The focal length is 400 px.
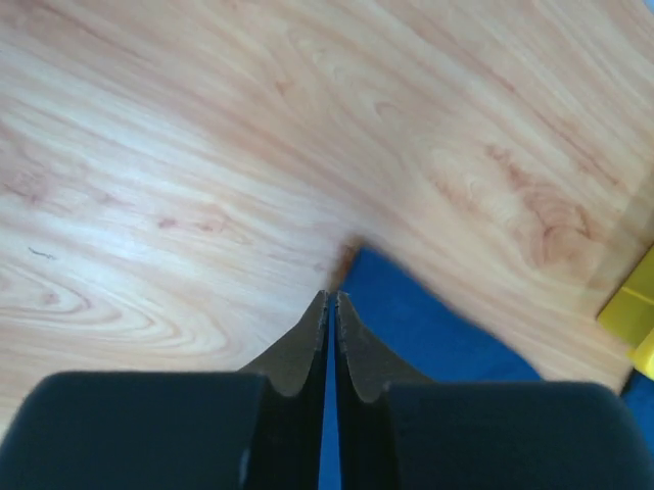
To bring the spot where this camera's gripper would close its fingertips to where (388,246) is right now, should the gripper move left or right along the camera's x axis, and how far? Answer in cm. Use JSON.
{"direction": "right", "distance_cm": 3.8}

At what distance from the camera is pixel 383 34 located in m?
0.22

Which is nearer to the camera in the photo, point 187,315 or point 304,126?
point 304,126

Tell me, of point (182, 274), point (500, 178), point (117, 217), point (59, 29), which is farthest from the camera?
point (500, 178)

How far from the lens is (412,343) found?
0.30 meters

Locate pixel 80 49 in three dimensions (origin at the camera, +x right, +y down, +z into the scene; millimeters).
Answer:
(-122, -95, 189)

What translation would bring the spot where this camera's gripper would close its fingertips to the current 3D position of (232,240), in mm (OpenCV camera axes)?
(-60, -25, 91)

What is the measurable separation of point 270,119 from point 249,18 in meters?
0.05

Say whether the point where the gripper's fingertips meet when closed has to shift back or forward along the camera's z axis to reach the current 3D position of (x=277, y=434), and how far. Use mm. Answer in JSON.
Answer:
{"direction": "back", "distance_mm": 110}

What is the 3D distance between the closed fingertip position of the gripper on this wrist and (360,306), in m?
0.13

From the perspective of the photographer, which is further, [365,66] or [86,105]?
[365,66]

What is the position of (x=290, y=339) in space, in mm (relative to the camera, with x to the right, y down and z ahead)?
(-11, 22, 98)

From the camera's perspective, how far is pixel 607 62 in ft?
0.87

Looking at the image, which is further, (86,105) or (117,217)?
(117,217)

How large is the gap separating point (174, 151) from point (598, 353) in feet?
1.29

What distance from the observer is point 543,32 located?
9.71 inches

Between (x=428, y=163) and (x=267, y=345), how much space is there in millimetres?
161

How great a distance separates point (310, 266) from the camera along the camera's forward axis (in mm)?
259

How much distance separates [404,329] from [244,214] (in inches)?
5.66

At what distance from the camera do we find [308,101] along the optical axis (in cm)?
22.5

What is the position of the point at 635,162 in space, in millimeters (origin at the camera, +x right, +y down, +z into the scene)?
(230, -65, 300)

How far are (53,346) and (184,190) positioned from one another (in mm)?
123

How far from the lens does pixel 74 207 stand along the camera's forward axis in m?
0.21

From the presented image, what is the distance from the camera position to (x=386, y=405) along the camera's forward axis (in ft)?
0.11

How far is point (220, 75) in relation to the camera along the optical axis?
208mm

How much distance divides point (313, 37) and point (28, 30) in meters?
0.13

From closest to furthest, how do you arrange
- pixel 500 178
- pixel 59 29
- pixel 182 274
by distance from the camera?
pixel 59 29
pixel 182 274
pixel 500 178
